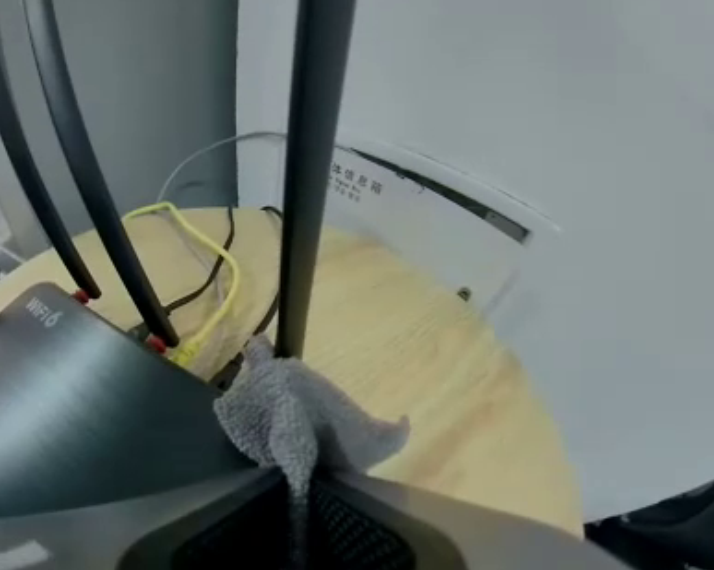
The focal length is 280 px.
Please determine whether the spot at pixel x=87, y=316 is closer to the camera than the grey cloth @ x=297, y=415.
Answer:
No.
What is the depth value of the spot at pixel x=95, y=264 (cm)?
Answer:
~20.8 cm.
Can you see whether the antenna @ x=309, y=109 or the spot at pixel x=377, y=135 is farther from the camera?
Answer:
The spot at pixel x=377, y=135.
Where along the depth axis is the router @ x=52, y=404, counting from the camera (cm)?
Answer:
~7.9 cm.
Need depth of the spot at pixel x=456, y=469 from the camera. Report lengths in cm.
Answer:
~15.8 cm.
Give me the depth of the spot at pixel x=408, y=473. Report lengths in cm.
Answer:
~15.0 cm.
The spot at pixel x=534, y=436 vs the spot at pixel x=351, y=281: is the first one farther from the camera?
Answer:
No.
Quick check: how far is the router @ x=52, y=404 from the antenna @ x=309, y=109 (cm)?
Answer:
~17.2 cm.
